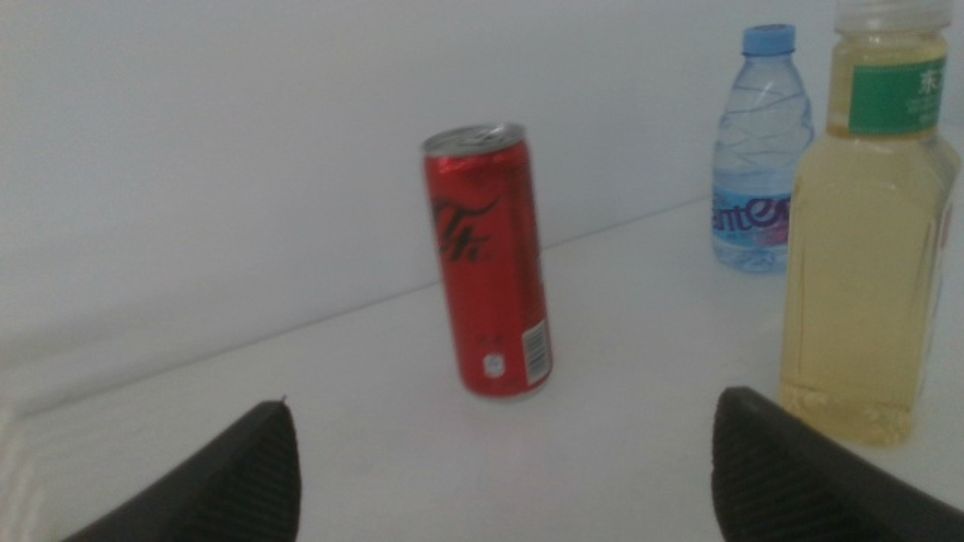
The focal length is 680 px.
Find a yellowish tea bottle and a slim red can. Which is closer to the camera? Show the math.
Yellowish tea bottle: at (865, 226), depth ≈ 27.7 cm
Slim red can: at (490, 259), depth ≈ 33.9 cm
Comparison: 27.7 < 33.9
Closer: yellowish tea bottle
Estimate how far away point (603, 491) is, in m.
0.328
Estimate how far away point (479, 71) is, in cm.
49.7
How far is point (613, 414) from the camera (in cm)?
37.6
